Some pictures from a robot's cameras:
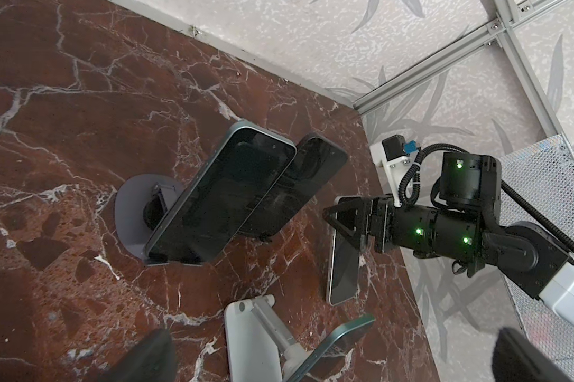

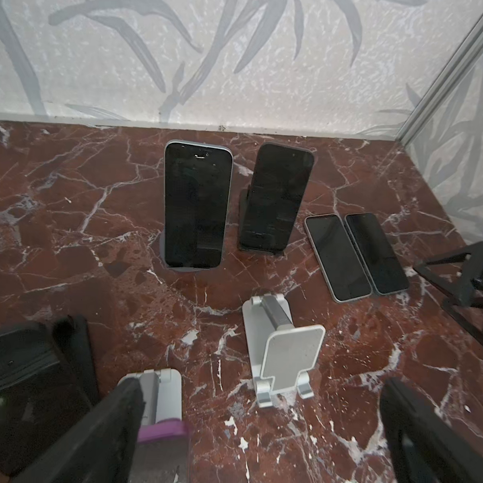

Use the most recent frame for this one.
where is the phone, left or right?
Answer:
right
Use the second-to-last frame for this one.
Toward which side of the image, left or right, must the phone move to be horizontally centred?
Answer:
right
